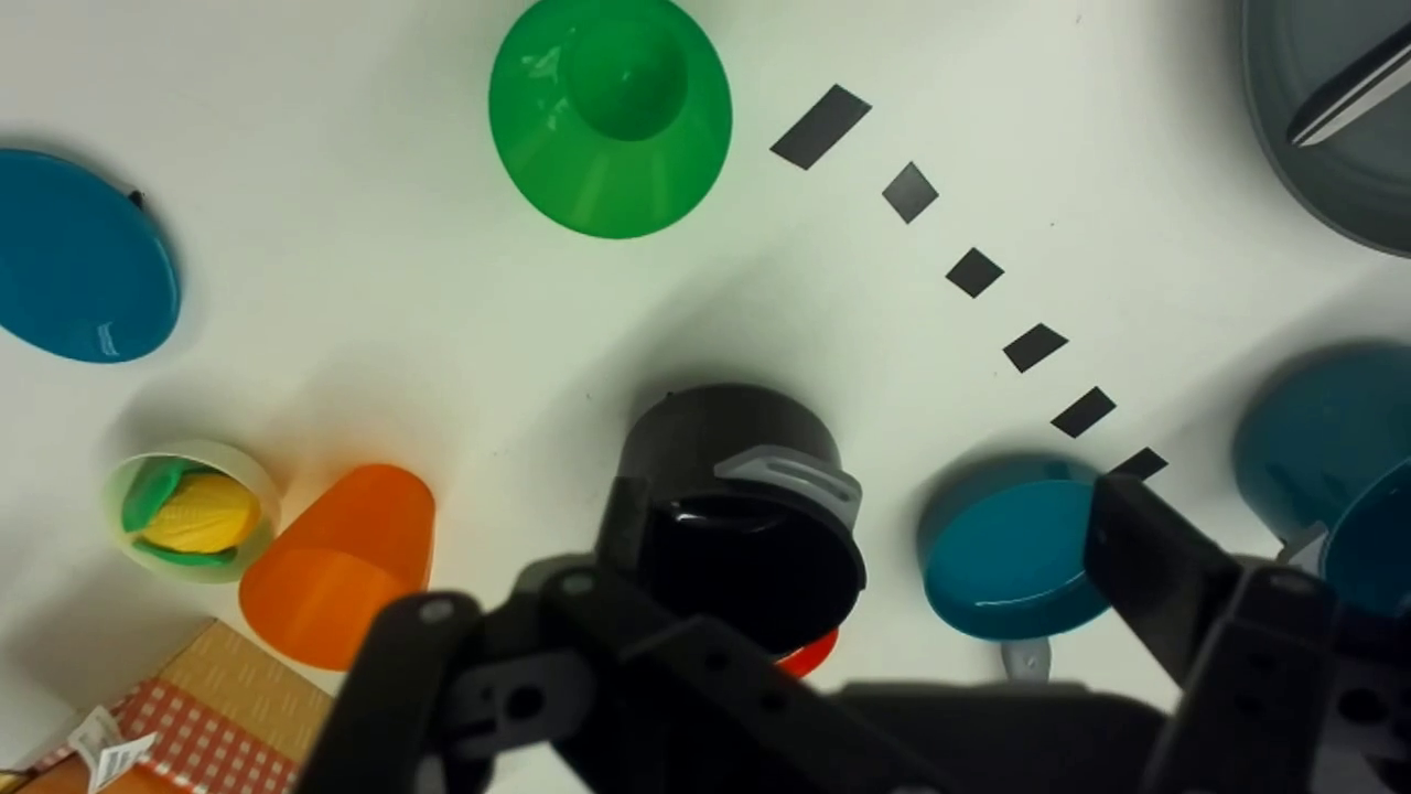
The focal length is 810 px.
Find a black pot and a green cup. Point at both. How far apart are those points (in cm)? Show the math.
Black pot: at (718, 425), depth ≈ 34.3 cm
Green cup: at (611, 154), depth ≈ 25.6 cm
Offset in the image plane ≈ 9.5 cm
Depth offset = 34.3 − 25.6 = 8.7 cm
Straight-line distance = √(offset in the image plane² + depth offset²) = √(9.5² + 8.7²) = 12.9 cm
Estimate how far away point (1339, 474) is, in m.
0.33
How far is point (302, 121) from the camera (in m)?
0.33
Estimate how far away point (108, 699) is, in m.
0.49
